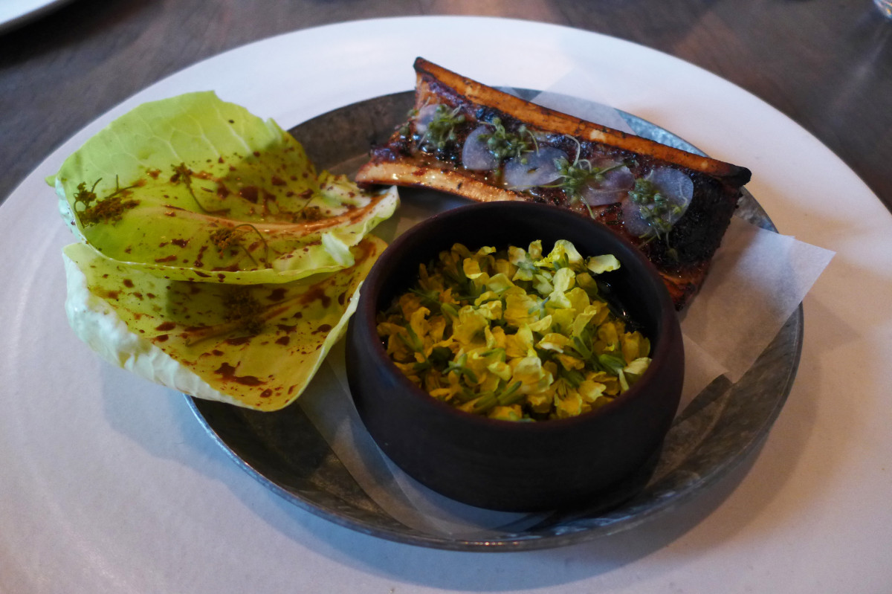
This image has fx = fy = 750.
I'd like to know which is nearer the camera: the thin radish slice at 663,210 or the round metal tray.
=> round metal tray
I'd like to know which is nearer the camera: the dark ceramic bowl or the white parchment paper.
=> dark ceramic bowl
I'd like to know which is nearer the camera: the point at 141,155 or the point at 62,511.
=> point at 62,511
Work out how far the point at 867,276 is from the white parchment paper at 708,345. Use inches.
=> 3.4
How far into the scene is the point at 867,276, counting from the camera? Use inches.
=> 12.5
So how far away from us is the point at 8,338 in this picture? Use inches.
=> 12.3
